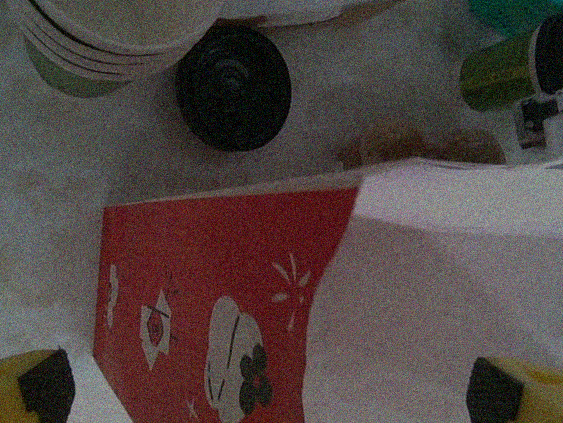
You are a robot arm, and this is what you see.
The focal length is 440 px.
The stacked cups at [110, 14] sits 24 centimetres from the gripper's fingertips.
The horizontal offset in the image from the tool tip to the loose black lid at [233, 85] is 3 centimetres to the left.
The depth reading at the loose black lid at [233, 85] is 33 centimetres.
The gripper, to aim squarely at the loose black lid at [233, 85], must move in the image up.
